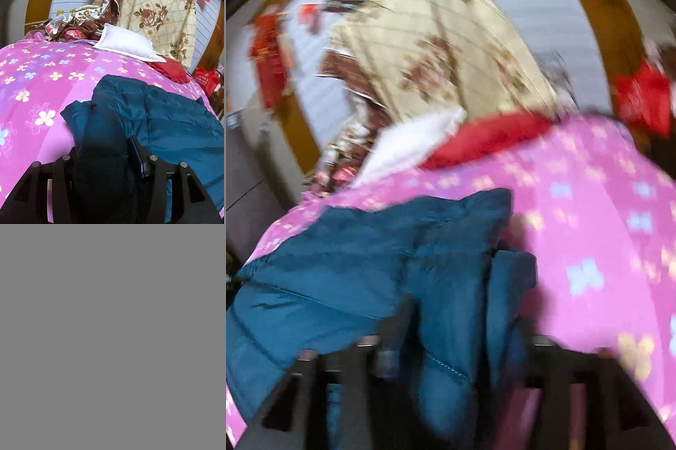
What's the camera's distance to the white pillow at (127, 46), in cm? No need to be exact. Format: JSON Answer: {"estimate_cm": 53}
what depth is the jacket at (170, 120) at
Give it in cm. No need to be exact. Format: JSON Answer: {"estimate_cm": 15}
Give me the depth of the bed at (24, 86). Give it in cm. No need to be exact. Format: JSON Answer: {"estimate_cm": 19}
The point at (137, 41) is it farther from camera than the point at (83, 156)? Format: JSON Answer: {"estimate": true}
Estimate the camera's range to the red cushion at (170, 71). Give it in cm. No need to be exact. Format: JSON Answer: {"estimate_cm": 53}
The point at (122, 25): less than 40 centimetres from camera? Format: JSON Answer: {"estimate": false}
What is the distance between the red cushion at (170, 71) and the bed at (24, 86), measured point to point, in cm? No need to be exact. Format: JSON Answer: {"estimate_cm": 68}
